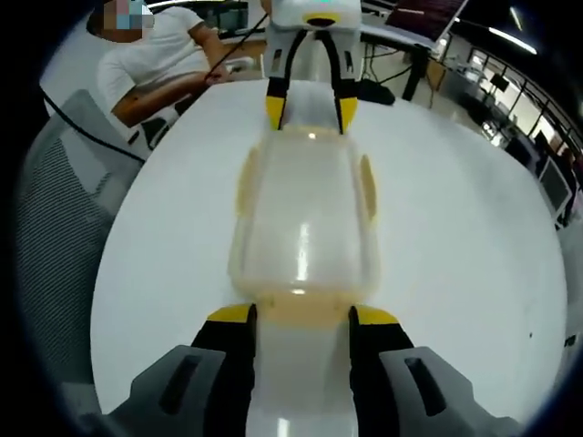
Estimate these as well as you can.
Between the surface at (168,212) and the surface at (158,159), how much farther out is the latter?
38 millimetres
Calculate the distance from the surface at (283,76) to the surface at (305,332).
222 millimetres
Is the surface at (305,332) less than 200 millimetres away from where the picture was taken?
yes
